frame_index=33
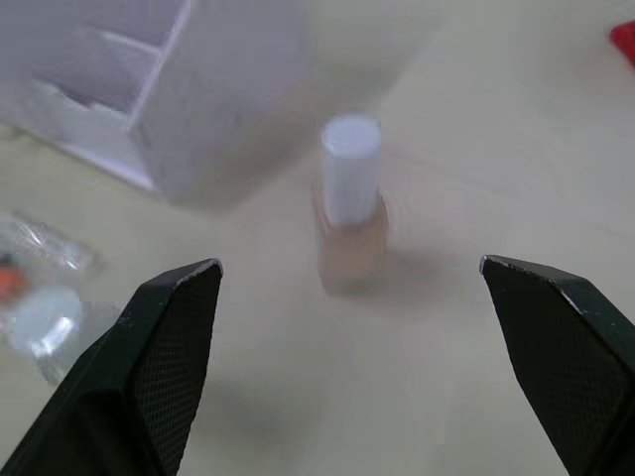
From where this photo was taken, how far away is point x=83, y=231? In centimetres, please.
26.5 centimeters

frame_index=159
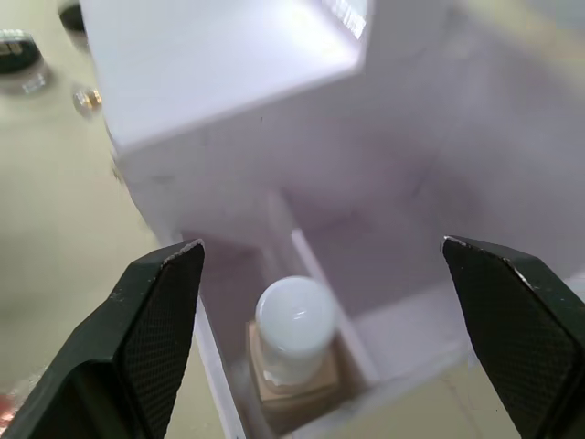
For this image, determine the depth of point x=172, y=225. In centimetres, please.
17.8 centimeters

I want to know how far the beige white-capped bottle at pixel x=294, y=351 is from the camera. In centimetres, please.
10.4 centimeters

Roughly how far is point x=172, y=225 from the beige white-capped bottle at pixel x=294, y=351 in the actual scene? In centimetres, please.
10.2 centimeters

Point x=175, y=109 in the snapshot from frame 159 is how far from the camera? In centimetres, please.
16.2 centimeters

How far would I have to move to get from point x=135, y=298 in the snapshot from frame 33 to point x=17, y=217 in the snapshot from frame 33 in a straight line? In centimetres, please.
27.3 centimeters

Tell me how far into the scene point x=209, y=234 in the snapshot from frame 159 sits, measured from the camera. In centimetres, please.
19.4 centimeters

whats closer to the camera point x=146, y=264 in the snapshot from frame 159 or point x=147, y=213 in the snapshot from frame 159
Point x=146, y=264 in the snapshot from frame 159

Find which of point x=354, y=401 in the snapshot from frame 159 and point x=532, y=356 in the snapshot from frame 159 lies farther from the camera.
Point x=354, y=401 in the snapshot from frame 159

